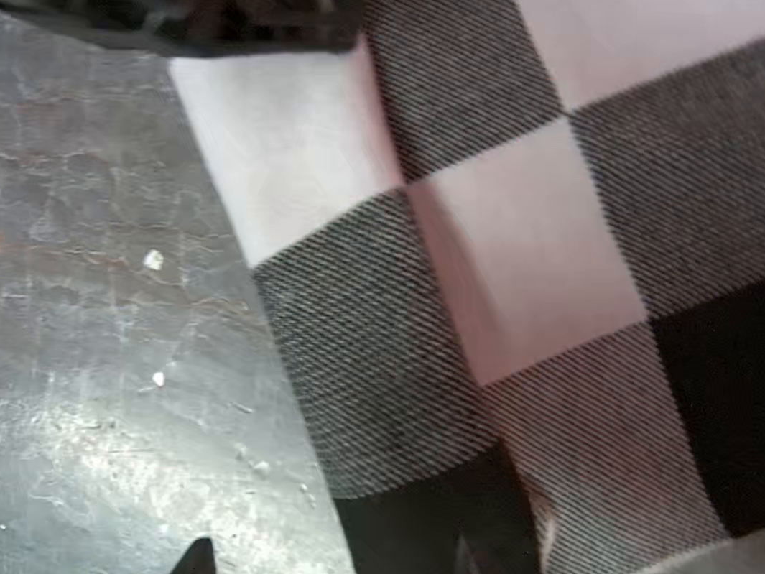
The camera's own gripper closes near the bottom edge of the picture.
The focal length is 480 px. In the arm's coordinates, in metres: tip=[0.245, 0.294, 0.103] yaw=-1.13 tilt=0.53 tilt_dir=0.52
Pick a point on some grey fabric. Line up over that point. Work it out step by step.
Grey fabric: at (388, 398)
Spot straight below the gripper: (341, 473)
Error right in the image ~ 0.015 m
Error up in the image ~ 0.024 m
Image right, in the arm's axes = (cos(yaw), sin(yaw)) = (cos(-1.13), sin(-1.13)) = (0.427, -0.904)
Image up, in the arm's axes = (-sin(yaw), cos(yaw)) = (0.904, 0.427)
Move = error right * image right + error up * image up = 0.015 * (0.427, -0.904) + 0.024 * (0.904, 0.427) = (0.028, -0.003) m
Target = tip + move = (0.245, 0.294) + (0.028, -0.003) = (0.273, 0.291) m
Distance to move = sqrt(0.028**2 + (-0.003)**2) = 0.028 m
Lined up before the move (within 0.02 m)? 0.028 >= 0.02, so no
